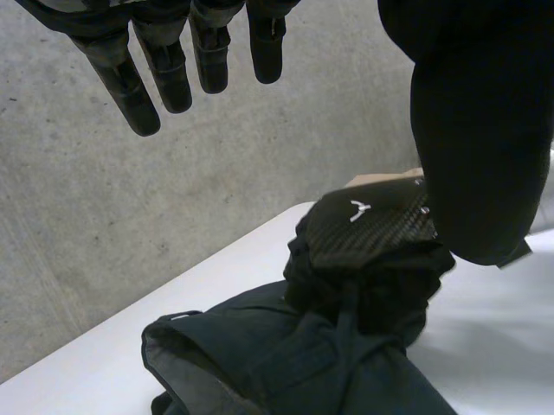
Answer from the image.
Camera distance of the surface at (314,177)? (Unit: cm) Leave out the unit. 110.6
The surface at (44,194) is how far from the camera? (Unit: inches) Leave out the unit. 23.5
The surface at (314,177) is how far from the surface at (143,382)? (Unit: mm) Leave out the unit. 812
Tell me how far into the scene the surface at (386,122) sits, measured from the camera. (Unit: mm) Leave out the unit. 1441
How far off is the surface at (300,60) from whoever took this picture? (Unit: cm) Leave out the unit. 107.9
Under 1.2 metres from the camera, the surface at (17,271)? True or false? True.
